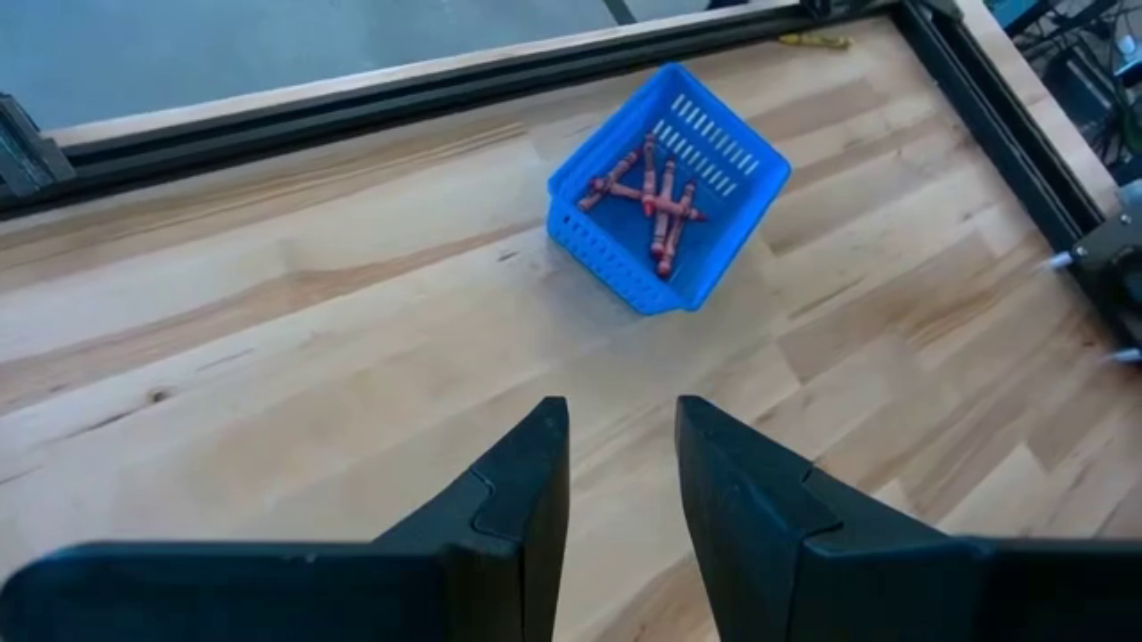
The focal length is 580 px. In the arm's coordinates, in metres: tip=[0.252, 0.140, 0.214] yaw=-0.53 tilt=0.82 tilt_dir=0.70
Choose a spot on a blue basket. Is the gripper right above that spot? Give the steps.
Blue basket: at (664, 188)
Where the gripper would land: (453, 521)
Gap right in the picture ~ 0.129 m
Gap up in the picture ~ 0.233 m
Picture right, in the arm's axes = (cos(yaw), sin(yaw)) = (cos(-0.53), sin(-0.53)) = (0.863, -0.506)
Picture up, in the arm's axes = (-sin(yaw), cos(yaw)) = (0.506, 0.863)
Move = gap right * picture right + gap up * picture up = 0.129 * (0.863, -0.506) + 0.233 * (0.506, 0.863) = (0.229, 0.136) m
New position = tip + move = (0.252, 0.140) + (0.229, 0.136) = (0.481, 0.276) m
Length of the move = sqrt(0.229**2 + 0.136**2) = 0.266 m
Lined up (within 0.02 m)? 0.266 >= 0.02, so no
